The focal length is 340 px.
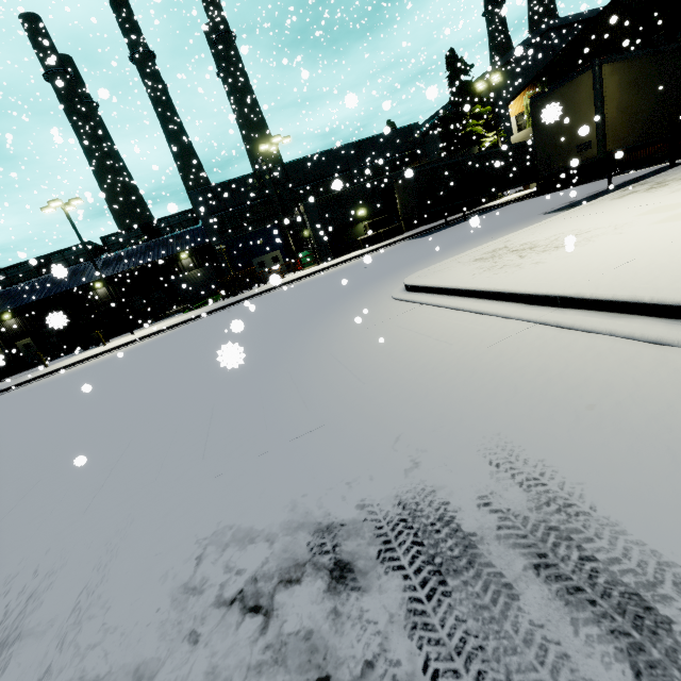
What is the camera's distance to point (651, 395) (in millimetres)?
2654

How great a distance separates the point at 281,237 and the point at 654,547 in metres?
36.2

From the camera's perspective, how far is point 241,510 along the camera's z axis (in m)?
3.04

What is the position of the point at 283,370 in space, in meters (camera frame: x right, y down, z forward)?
(-1.06, 0.56, 6.33)

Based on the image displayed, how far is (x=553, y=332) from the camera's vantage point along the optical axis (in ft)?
13.6

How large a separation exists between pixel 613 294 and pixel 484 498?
3.09m

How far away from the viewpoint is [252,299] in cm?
2281

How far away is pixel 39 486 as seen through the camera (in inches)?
201

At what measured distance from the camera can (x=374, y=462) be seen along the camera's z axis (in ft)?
9.93

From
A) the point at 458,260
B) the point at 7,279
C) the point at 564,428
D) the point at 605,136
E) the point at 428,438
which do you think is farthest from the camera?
the point at 7,279

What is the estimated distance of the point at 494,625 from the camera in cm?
163

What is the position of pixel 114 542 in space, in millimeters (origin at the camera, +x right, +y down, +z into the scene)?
(-2145, 1913, 3230)

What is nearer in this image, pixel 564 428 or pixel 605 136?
pixel 564 428

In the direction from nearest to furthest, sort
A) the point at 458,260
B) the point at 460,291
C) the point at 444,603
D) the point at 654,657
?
the point at 654,657 < the point at 444,603 < the point at 460,291 < the point at 458,260

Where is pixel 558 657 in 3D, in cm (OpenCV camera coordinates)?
(92, 134, 144)

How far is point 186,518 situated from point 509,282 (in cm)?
556

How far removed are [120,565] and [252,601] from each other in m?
1.52

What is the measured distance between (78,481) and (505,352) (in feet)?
19.7

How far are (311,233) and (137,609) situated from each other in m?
28.1

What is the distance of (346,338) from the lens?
22.7 feet

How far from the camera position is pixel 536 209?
53.8 feet

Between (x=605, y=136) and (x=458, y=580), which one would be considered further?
(x=605, y=136)

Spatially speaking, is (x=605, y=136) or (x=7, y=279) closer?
(x=605, y=136)
